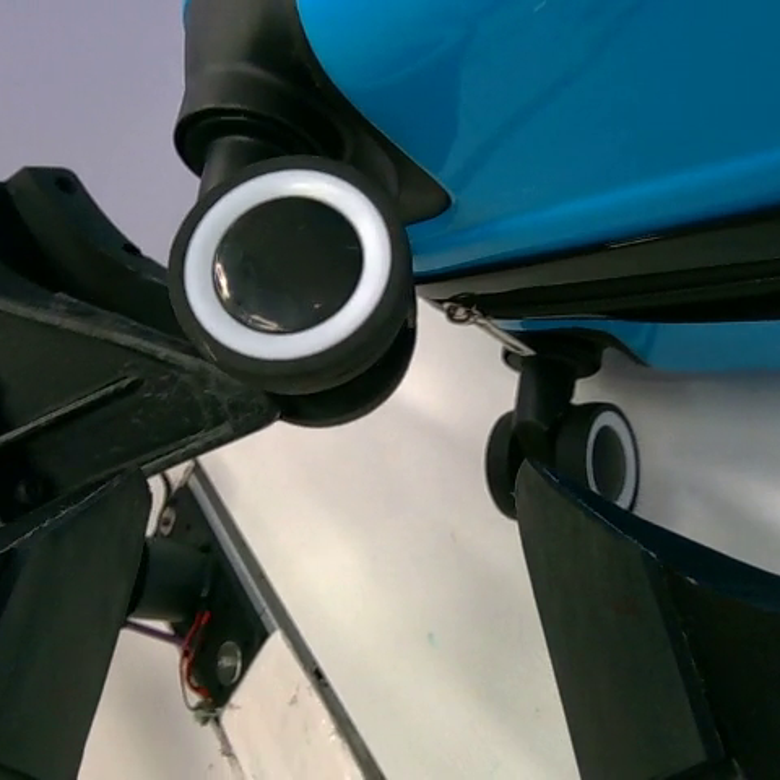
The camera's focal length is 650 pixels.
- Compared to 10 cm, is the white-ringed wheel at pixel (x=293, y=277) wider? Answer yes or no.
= no
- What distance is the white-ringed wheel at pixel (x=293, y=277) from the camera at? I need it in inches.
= 5.1
